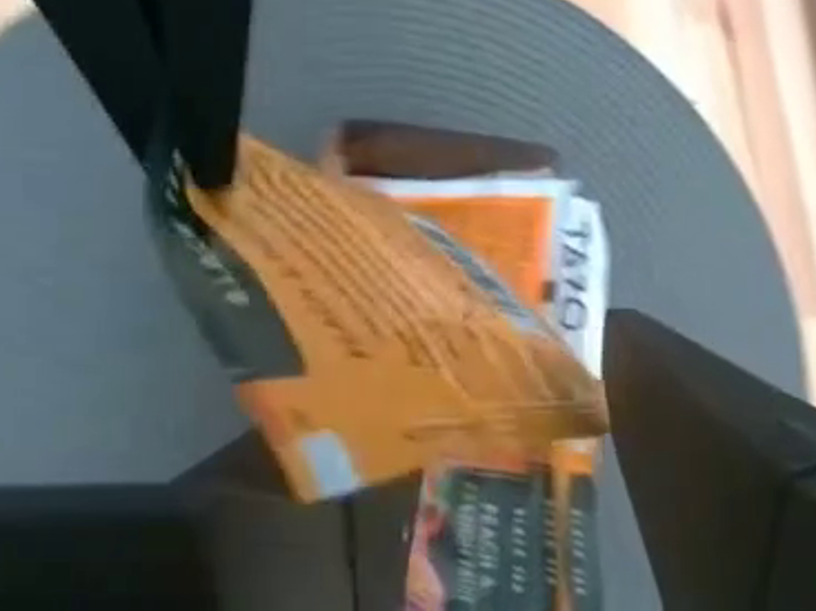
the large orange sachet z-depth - 8 centimeters
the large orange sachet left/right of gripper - Left
